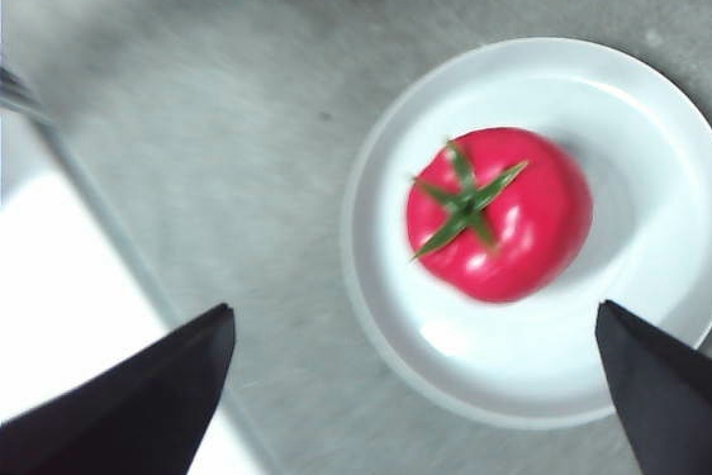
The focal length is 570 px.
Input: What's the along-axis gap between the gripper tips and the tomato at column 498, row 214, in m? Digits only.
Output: 0.108
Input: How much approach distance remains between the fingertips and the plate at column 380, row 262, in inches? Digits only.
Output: 6.5
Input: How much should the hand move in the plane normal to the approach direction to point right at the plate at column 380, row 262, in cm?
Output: left 1.9, down 7.7
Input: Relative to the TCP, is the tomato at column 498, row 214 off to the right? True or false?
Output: true
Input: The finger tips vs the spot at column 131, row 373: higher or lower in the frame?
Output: higher
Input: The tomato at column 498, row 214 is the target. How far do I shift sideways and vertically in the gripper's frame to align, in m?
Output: right 0.033, down 0.024
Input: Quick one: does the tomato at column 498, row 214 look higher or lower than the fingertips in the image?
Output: higher
